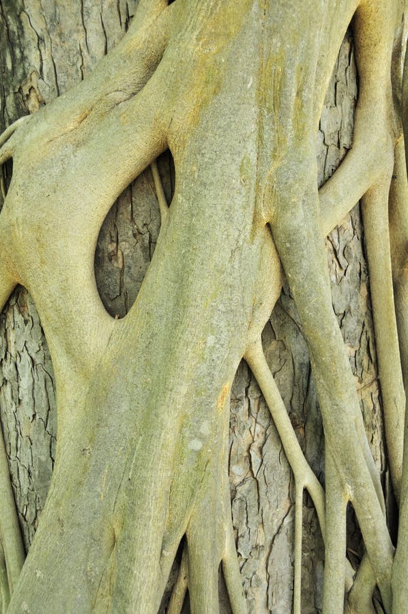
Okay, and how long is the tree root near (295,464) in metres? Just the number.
0.40
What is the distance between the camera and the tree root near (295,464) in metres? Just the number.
1.28
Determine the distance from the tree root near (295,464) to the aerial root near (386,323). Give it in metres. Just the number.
0.27
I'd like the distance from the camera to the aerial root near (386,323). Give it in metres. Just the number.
1.34
